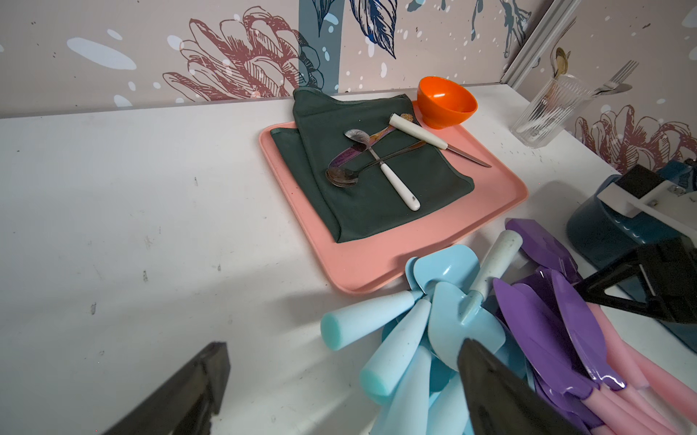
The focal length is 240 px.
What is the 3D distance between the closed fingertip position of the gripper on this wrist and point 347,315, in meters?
0.093

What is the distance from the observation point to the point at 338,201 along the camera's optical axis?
12.33 inches

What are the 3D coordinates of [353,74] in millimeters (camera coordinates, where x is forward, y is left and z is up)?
(524, -20, 275)

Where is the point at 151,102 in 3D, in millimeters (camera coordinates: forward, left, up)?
(390, 307, 164)

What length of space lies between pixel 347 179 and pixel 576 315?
0.963 feet

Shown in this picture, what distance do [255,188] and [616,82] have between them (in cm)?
64.4

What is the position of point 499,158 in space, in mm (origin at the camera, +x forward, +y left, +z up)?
(473, -301, 98)

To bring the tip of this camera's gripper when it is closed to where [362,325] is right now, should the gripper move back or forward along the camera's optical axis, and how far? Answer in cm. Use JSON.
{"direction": "forward", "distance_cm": 9.5}

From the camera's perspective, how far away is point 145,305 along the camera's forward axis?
21.6 centimetres

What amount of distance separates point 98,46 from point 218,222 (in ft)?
0.947

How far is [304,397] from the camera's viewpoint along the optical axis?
20.1 centimetres

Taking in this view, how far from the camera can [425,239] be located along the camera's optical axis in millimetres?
318

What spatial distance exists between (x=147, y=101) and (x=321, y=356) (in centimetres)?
44.0

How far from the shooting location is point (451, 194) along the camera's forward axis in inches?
14.33

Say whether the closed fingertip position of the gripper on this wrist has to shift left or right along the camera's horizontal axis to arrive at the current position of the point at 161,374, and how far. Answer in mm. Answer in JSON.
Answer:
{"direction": "left", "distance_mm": 144}

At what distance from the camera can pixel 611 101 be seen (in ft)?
1.901

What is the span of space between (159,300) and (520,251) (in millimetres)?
436

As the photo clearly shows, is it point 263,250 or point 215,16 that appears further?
point 215,16

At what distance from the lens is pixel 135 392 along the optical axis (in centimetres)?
18.4

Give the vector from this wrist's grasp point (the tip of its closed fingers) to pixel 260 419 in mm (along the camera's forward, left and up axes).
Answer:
(93, 65, -99)

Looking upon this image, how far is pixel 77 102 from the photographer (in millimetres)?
349

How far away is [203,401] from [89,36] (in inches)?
17.91

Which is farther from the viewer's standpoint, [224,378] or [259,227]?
[259,227]

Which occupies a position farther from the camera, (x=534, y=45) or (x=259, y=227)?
(x=534, y=45)

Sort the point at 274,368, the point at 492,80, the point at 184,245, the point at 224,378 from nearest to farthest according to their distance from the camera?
the point at 224,378 → the point at 274,368 → the point at 184,245 → the point at 492,80

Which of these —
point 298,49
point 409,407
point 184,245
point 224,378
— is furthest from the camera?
point 298,49

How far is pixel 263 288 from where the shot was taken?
0.245 metres
